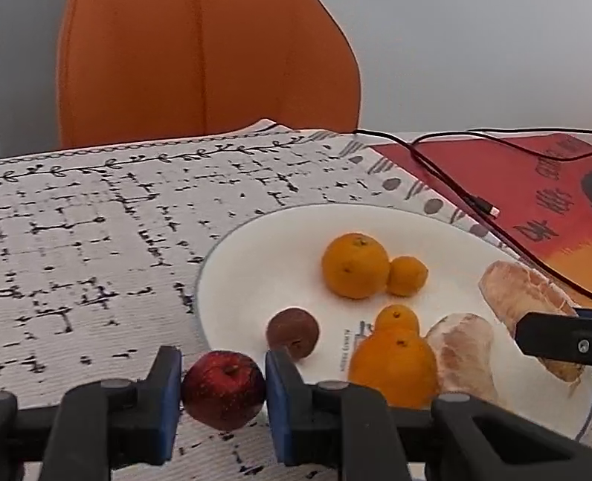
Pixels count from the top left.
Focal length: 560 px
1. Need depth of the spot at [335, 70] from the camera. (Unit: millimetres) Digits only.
814
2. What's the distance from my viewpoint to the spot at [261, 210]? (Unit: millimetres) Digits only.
394
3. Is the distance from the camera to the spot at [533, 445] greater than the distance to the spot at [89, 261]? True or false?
false
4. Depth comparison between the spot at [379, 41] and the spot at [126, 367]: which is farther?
spot at [379, 41]
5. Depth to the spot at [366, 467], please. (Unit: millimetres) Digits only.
75
